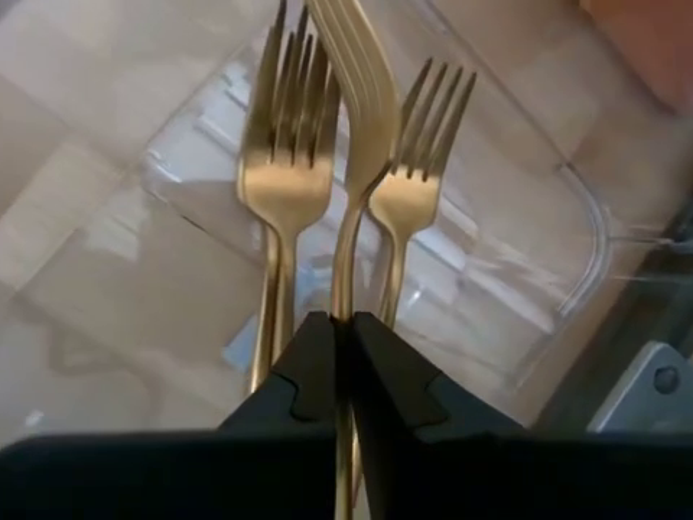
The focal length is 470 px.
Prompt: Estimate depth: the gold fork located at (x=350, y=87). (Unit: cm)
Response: 13.0

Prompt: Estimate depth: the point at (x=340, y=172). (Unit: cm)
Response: 14.6

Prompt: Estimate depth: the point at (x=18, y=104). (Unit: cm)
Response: 12.1

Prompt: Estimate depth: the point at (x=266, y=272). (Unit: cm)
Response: 14.1

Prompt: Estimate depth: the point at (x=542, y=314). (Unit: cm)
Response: 17.4

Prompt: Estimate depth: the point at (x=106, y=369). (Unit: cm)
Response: 13.3

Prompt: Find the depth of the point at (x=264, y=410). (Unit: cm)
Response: 6.2

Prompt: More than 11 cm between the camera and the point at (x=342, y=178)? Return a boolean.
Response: true

